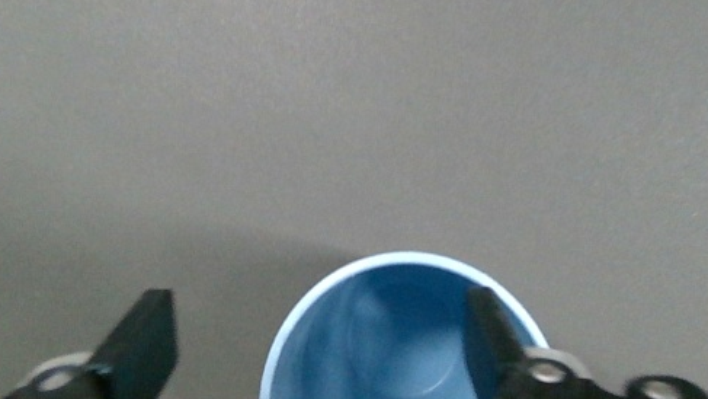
Operator: Next target the cup at (390, 373): what gripper-frame move gets the fingertips there, in cm? A rough figure will do. Positive means right and up and forward.
Robot: 2, -5, 7
